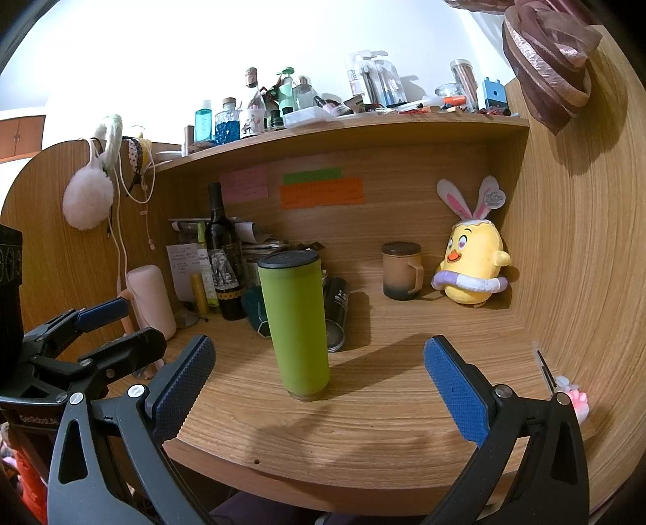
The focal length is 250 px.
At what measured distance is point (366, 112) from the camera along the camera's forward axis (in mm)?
324

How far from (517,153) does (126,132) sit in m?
0.793

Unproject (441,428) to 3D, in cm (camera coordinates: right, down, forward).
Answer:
(13.5, 17.5, 20.7)

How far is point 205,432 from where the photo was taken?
0.752ft

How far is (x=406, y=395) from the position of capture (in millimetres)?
269

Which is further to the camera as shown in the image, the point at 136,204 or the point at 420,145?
the point at 420,145

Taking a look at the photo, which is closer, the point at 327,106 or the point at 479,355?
the point at 479,355

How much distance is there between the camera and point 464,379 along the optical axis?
71 mm

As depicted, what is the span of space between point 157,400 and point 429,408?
11.23 inches

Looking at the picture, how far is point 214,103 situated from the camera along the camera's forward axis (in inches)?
22.82

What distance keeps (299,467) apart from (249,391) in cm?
14.3

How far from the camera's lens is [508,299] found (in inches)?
16.25

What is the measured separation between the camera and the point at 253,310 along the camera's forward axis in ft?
1.472

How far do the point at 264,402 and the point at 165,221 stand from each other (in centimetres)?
49.0

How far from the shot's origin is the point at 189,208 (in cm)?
62.2

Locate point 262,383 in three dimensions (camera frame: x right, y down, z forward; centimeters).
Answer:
(-7.9, 16.3, 32.2)

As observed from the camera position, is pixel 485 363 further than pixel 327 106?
No
